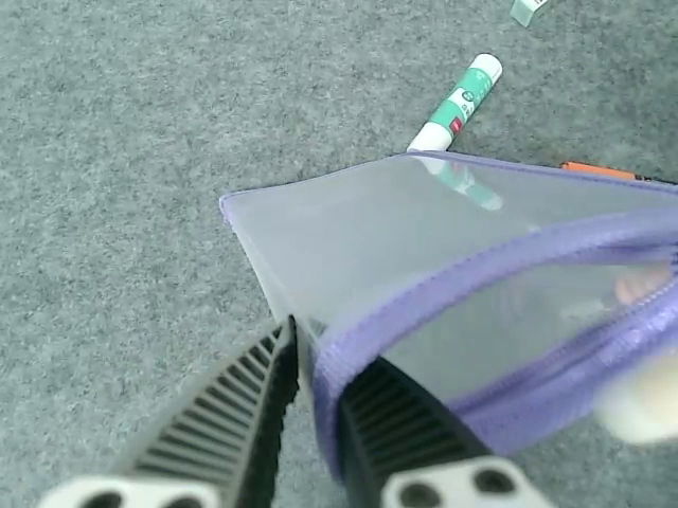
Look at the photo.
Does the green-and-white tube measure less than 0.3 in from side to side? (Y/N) N
